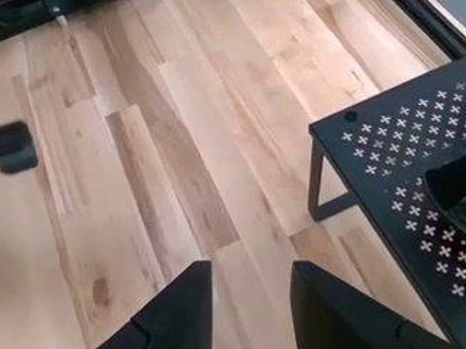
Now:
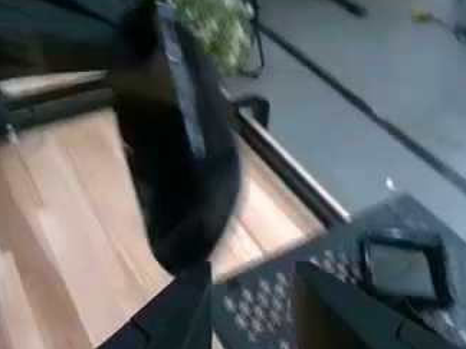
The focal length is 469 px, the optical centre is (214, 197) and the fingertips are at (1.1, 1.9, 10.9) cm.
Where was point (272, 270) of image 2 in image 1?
[393, 106]
